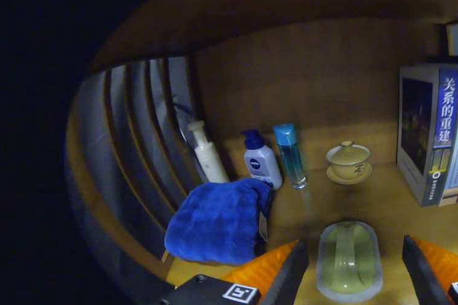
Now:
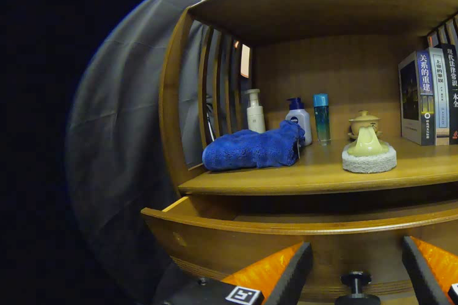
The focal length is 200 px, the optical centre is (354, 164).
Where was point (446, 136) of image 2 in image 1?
[455, 195]
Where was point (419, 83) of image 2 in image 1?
[434, 125]
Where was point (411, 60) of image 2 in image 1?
[426, 78]
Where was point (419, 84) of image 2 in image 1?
[434, 126]
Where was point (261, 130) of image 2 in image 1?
[218, 177]
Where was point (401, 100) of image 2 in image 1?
[400, 122]
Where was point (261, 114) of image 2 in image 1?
[213, 154]
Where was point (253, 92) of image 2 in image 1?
[197, 127]
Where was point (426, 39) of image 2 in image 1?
[445, 29]
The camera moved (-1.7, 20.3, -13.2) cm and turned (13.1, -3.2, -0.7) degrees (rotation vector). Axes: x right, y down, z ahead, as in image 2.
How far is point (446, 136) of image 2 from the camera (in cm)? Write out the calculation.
Same point in image 1: (455, 195)
Lens distortion: too large to triangulate
Depth ≈ 41.1 cm
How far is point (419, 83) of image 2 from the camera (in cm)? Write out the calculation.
Same point in image 1: (434, 125)
Lens distortion: too large to triangulate
Depth ≈ 38.3 cm
